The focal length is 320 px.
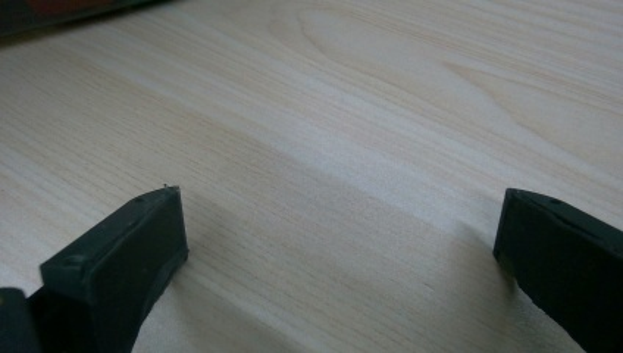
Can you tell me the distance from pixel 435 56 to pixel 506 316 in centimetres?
10.1

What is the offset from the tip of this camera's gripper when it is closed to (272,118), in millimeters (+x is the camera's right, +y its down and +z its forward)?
(-23, -28, 8)

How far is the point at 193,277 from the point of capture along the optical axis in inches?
3.69

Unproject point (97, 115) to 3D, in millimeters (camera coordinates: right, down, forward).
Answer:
(-81, -23, 121)

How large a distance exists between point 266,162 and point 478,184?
7.2 centimetres

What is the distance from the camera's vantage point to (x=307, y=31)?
0.142 m

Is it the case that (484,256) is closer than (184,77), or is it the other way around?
(484,256)

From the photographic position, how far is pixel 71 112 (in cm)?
12.2

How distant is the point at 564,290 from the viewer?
6.6cm

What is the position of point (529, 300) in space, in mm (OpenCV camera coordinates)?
(62, 36, 90)

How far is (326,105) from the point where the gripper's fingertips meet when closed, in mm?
35

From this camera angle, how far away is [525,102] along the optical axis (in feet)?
0.405

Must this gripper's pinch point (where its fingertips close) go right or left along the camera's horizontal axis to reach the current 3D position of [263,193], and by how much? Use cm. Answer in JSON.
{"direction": "left", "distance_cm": 2.4}

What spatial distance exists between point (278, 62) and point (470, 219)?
9.4cm

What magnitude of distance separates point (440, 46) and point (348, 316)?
0.381 feet

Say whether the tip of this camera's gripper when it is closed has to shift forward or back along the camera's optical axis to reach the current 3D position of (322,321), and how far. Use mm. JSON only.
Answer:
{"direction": "back", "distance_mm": 24}

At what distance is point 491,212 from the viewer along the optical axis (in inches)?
4.04

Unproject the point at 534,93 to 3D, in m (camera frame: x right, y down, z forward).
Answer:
(0.088, -0.033, 0.125)

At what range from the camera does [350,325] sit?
0.088 metres

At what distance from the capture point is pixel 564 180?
0.354 feet

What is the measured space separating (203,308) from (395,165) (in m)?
0.075

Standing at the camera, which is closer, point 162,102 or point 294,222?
point 294,222

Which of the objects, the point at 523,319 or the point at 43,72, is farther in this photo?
the point at 43,72

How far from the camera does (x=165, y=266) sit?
74 mm

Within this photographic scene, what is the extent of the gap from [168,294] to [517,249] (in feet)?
0.308
